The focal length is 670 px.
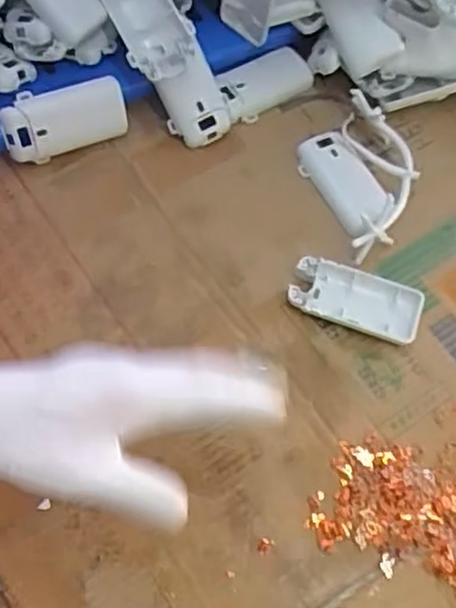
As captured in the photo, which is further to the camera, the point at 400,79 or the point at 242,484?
the point at 400,79

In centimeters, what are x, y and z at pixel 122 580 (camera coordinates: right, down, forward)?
(-6.6, 17.5, 40.3)

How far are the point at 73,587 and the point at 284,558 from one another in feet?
0.441

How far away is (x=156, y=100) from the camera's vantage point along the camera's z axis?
56.2cm

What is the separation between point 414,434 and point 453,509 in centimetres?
5.5

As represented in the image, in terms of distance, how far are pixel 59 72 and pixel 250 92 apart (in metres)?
0.155

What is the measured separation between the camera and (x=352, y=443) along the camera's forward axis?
452mm

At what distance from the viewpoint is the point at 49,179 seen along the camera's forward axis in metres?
0.534

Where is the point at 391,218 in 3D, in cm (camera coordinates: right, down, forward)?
(12.3, -6.2, 52.1)

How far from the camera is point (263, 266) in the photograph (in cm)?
51.3

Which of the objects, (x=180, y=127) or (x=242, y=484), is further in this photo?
(x=180, y=127)

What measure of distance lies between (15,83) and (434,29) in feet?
1.053

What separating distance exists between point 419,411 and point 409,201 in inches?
7.02

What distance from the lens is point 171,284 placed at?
0.499 meters

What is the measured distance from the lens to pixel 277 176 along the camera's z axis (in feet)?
1.831

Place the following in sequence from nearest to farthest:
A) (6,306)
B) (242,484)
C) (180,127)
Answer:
(242,484), (6,306), (180,127)

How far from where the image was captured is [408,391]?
47.6cm

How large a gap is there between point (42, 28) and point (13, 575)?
0.388 meters

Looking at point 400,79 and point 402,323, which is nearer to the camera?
point 402,323

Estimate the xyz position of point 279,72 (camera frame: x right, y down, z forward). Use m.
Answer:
(0.043, -0.193, 0.593)

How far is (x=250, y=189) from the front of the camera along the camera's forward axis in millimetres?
551

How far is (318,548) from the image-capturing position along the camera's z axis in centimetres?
41.9

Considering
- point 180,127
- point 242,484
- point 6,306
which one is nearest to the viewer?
point 242,484
